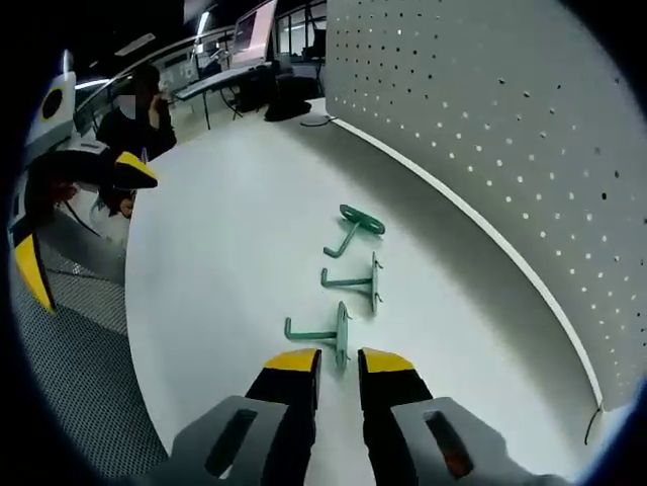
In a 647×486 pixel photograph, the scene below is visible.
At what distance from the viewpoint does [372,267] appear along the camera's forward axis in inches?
6.21

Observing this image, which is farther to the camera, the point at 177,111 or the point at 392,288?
the point at 177,111

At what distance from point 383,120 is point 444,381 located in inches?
11.77

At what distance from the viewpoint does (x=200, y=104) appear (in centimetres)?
241.5

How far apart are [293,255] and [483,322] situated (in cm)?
16.7

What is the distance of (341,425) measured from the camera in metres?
0.097

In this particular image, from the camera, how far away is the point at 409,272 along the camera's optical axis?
0.536 ft

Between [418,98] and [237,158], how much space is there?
25.6 cm

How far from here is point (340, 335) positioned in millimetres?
127

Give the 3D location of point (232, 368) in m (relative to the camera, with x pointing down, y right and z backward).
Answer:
(0.081, -0.070, -0.116)

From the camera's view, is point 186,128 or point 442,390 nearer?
point 442,390

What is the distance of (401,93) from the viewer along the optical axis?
0.653ft

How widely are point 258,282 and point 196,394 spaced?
10.2 centimetres

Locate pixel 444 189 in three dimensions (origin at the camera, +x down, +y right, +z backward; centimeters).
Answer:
(-7.0, 13.1, -22.8)

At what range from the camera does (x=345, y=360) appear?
0.121 metres

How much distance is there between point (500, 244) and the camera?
181 millimetres

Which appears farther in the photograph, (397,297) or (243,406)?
(397,297)
